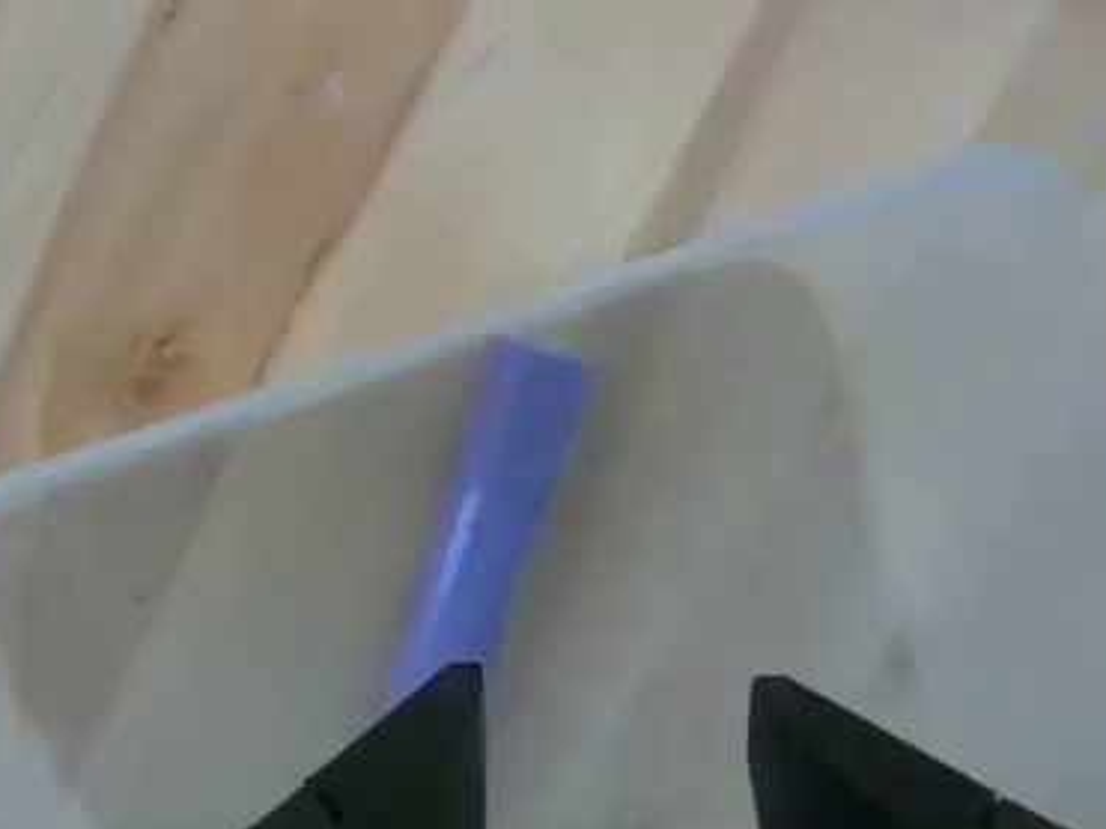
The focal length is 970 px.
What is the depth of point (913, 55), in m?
0.18
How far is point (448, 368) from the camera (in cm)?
17.9
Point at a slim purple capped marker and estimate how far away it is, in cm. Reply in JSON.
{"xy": [487, 514], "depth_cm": 18.3}
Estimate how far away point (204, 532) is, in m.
0.18
